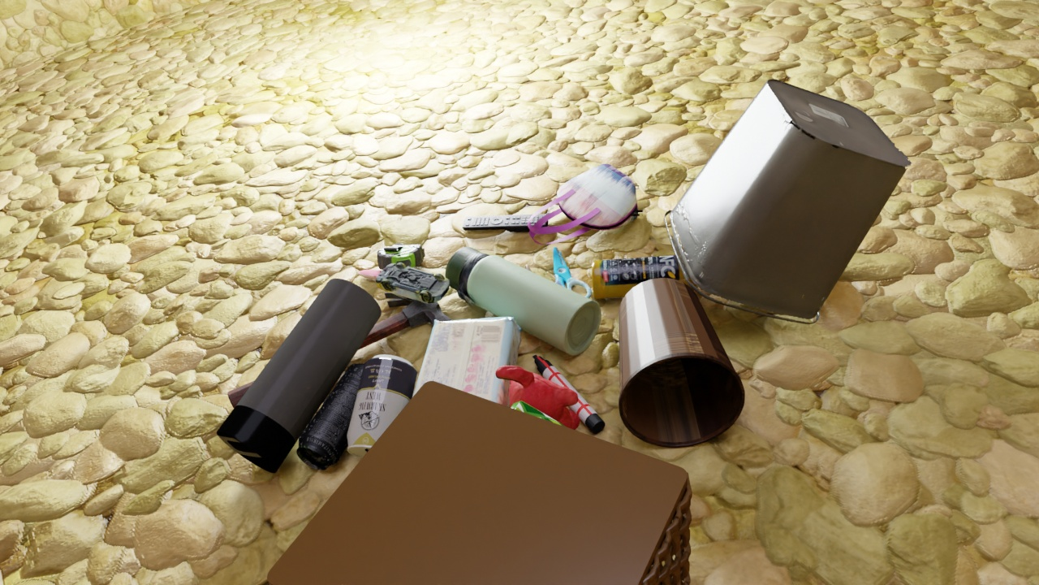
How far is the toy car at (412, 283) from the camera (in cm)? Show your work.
Opposite edges: (376, 277), (449, 288)
Real size parallel to the image plane ~ 10.4 cm
Size in pixels = sqrt((449 - 376)**2 + (288 - 277)**2) = 74 px
Focal length ~ 740 px
Depth = focal length * real size / size in pixels = 740 * 10.4 / 74 = 104.0 cm
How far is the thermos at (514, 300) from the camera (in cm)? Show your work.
Opposite edges: (448, 260), (595, 334)
Real size parallel to the image plane ~ 22.2 cm
Size in pixels = sqrt((595 - 448)**2 + (334 - 260)**2) = 165 px
Depth = focal length * real size / size in pixels = 740 * 22.2 / 165 = 99.6 cm
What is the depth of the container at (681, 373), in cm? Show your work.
Opposite edges: (677, 280), (677, 447)
Real size parallel to the image plane ~ 19.2 cm
Size in pixels = 447 - 280 = 167 px
Depth = focal length * real size / size in pixels = 740 * 19.2 / 167 = 85.1 cm
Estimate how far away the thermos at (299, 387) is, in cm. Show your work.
Opposite edges: (356, 285), (242, 456)
Real size parallel to the image plane ~ 25.4 cm
Size in pixels = sqrt((356 - 242)**2 + (456 - 285)**2) = 206 px
Depth = focal length * real size / size in pixels = 740 * 25.4 / 206 = 91.2 cm
